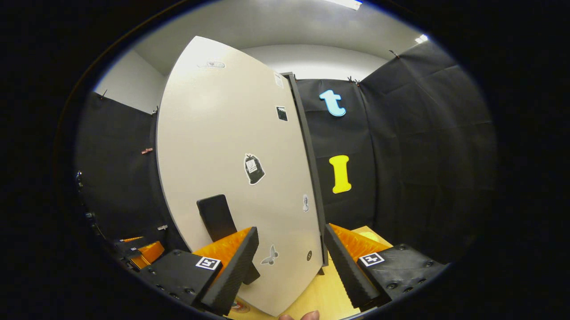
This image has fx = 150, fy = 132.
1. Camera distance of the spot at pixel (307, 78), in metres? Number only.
0.942
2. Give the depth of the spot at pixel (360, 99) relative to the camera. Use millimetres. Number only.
895
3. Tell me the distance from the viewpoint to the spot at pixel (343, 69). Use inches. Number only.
37.4
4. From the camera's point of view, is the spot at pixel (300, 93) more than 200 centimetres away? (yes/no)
No.
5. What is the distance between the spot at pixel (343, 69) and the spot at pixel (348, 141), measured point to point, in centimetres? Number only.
80.1
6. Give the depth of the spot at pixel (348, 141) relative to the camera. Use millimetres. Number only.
903
